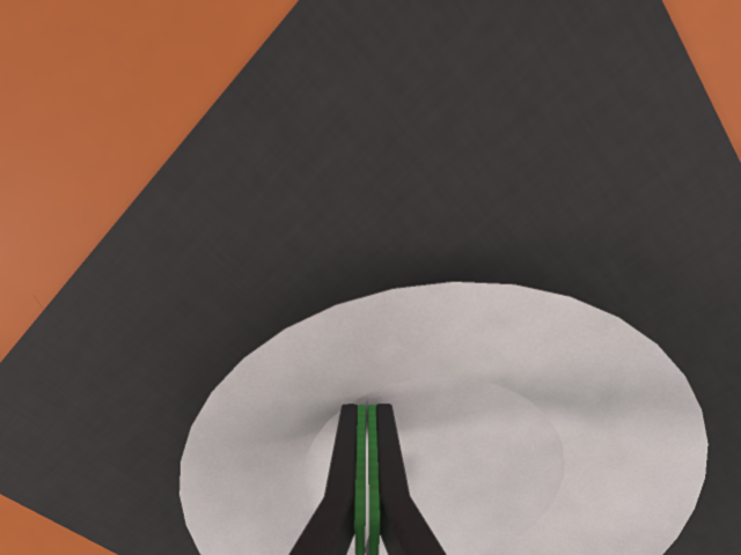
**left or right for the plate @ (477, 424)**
I'd say right.

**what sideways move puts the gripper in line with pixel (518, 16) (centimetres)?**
From here, 3.2 centimetres to the right.

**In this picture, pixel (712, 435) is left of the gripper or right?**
For pixel (712, 435), it's right.

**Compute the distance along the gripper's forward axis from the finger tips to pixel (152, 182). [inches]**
About 0.2 inches, forward only.

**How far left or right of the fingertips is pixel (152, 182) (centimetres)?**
Approximately 5.2 centimetres to the left.

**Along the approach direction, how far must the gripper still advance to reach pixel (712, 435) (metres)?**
Pixel (712, 435) is 0.006 metres ahead.

